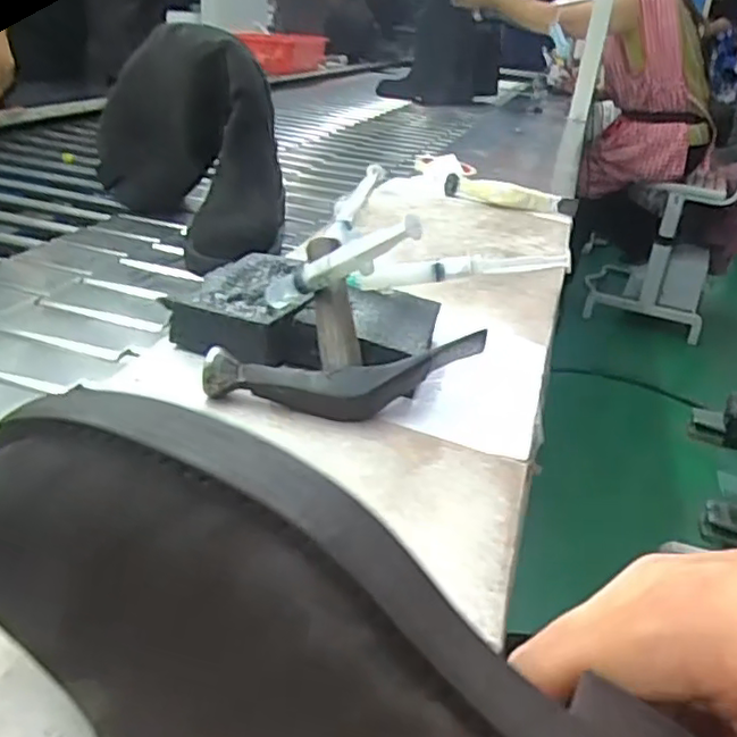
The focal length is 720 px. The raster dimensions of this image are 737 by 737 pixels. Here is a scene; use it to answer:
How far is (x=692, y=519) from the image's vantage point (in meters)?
1.826

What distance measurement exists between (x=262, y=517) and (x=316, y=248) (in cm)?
31.3

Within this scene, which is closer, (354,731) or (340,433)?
(354,731)

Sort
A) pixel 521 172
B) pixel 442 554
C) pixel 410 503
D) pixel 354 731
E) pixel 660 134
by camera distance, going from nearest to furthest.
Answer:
pixel 354 731 → pixel 442 554 → pixel 410 503 → pixel 521 172 → pixel 660 134

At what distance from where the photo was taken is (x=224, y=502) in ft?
0.634

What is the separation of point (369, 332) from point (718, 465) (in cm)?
172.5

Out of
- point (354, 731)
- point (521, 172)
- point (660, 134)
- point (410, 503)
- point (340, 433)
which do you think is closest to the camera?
point (354, 731)

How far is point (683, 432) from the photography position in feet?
6.449

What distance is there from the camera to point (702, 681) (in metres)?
0.183

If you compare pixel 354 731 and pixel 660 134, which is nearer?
pixel 354 731

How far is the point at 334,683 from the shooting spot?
0.544 ft

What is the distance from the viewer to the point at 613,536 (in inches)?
69.87

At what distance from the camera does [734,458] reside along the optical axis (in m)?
1.915

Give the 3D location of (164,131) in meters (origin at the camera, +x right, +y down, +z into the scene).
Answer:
(-0.256, -0.297, 0.905)

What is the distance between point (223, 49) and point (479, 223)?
0.345 m

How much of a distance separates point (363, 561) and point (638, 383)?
2.197 m

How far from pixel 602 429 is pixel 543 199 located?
1.192 meters

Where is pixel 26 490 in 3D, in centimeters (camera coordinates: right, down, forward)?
(-9.6, 3.4, 20.3)

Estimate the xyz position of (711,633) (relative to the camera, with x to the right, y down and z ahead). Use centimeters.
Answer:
(8.6, 6.6, 18.2)

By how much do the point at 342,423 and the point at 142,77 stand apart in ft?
2.089

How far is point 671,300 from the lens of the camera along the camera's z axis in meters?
2.574

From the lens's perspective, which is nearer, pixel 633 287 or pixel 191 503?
pixel 191 503

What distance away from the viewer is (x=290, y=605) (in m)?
0.175
